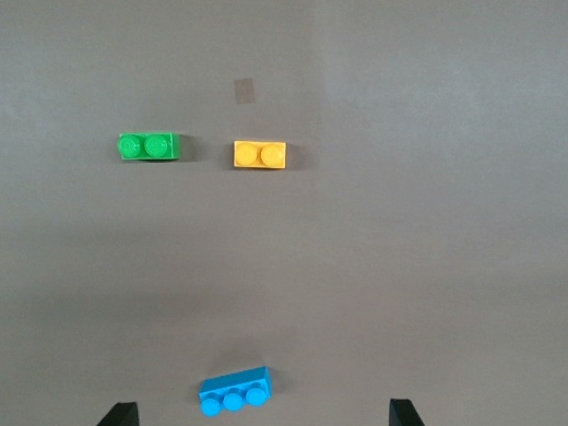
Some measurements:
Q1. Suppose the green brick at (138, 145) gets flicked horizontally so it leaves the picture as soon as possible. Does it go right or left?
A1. left

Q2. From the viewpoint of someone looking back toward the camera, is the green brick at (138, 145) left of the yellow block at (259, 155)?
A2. no

